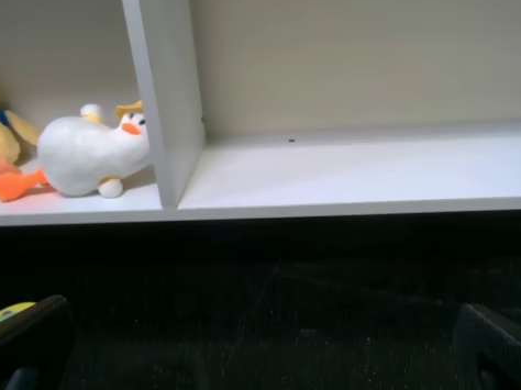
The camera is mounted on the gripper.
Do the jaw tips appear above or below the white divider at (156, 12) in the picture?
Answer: Below.
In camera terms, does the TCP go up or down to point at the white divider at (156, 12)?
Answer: up
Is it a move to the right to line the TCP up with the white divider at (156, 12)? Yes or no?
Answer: No.
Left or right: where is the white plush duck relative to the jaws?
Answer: left
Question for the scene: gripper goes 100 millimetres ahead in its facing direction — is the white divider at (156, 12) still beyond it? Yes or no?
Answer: Yes.
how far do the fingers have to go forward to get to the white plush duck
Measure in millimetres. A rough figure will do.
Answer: 233
